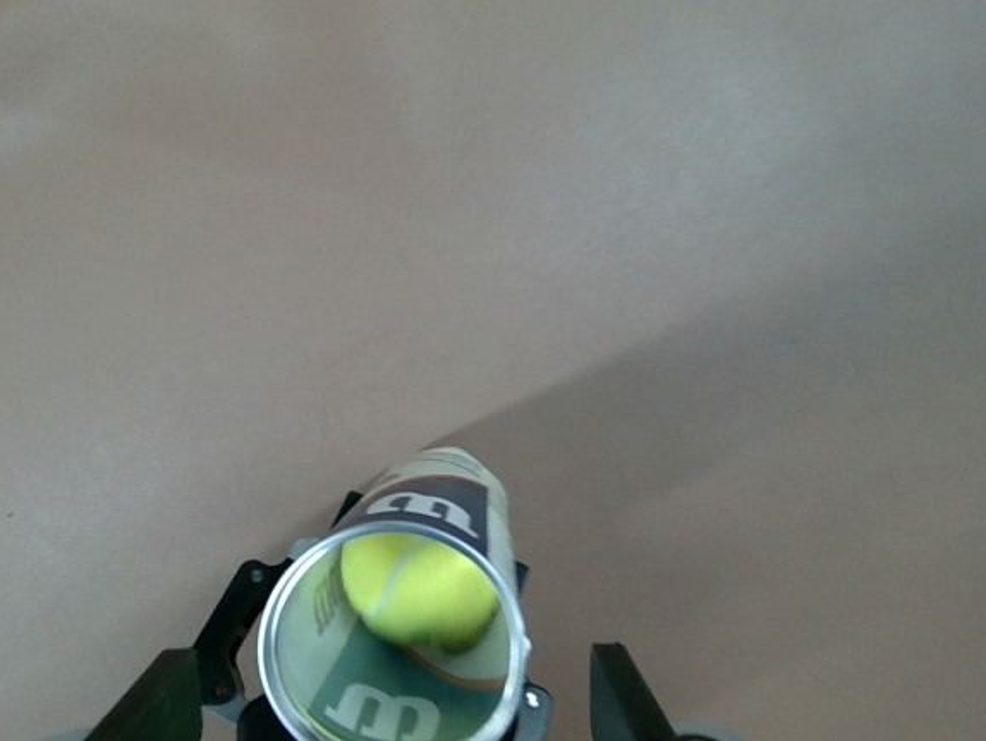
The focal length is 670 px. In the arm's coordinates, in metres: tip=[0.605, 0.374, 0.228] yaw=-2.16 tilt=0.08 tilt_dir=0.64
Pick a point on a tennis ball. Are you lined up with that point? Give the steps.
Tennis ball: pixel (414, 588)
Where the gripper would land: (423, 562)
Offset right in the picture ≈ -0.004 m
Offset up in the picture ≈ -0.011 m
Picture right, in the arm's axes = (cos(yaw), sin(yaw)) = (cos(-2.16), sin(-2.16)) = (-0.556, -0.831)
Picture up, in the arm's axes = (-sin(yaw), cos(yaw)) = (0.831, -0.556)
Move = offset right · picture right + offset up · picture up = -0.004 · (-0.556, -0.831) + (-0.011) · (0.831, -0.556) = (-0.007, 0.009) m
Goal = tip + move = (0.605, 0.374) + (-0.007, 0.009) = (0.598, 0.383) m
Distance to move = √((-0.007)² + 0.009²) = 0.011 m
Lined up (within 0.02 m)? 0.011 < 0.02, so yes
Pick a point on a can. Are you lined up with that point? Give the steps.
Can: pixel (380, 709)
Where the gripper would land: (423, 562)
Offset right in the picture ≈ -0.015 m
Offset up in the picture ≈ -0.048 m
Picture right, in the arm's axes = (cos(yaw), sin(yaw)) = (cos(-2.16), sin(-2.16)) = (-0.556, -0.831)
Picture up, in the arm's axes = (-sin(yaw), cos(yaw)) = (0.831, -0.556)
Move = offset right · picture right + offset up · picture up = -0.015 · (-0.556, -0.831) + (-0.048) · (0.831, -0.556) = (-0.032, 0.039) m
Goal = tip + move = (0.605, 0.374) + (-0.032, 0.039) = (0.573, 0.413) m
Distance to move = √((-0.032)² + 0.039²) = 0.050 m
Lined up (within 0.02 m)? 0.050 ≥ 0.02, so no
